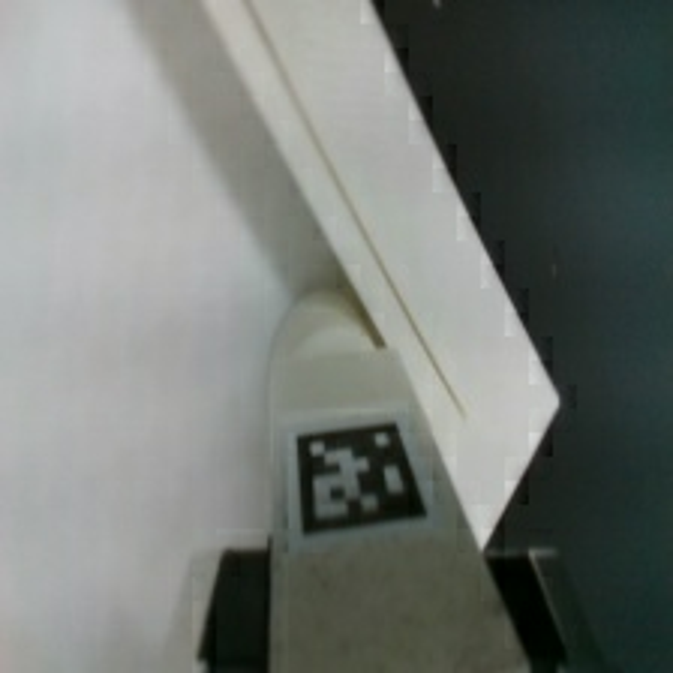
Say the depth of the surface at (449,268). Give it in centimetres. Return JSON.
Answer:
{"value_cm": 12.2}
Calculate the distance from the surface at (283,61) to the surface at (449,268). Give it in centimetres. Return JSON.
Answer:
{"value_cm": 5.0}
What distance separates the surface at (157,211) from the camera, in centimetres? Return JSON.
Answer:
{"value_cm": 13.5}
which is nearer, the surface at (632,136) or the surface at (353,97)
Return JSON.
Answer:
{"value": "surface at (353,97)"}
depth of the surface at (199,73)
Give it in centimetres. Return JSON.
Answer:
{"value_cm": 13.1}
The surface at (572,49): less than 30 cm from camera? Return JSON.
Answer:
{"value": true}
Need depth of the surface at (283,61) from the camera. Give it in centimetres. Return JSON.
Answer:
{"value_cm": 10.8}
